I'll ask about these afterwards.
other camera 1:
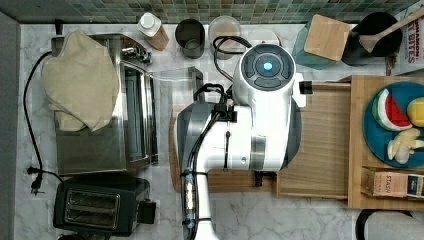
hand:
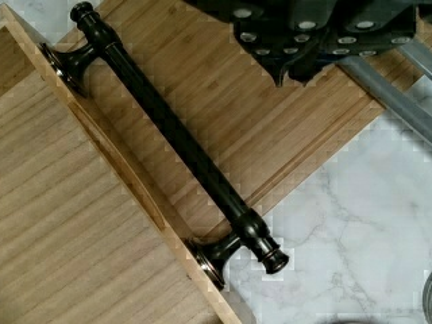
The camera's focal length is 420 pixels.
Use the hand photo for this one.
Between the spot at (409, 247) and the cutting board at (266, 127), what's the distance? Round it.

The Euclidean distance from the spot at (409, 247) to the cutting board at (266, 127) measures 7 inches.

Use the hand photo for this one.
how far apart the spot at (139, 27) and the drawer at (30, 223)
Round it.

distance from the spot at (139, 27) to the drawer at (30, 223) is roughly 10 inches

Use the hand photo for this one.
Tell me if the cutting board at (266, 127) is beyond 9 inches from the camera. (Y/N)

Y.

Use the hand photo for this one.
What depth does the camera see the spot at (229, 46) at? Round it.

The spot at (229, 46) has a depth from the camera of 18 inches.

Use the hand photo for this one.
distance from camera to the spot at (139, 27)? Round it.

In camera coordinates, the spot at (139, 27) has a depth of 18 inches.

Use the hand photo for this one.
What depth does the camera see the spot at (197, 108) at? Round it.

The depth of the spot at (197, 108) is 17 inches.

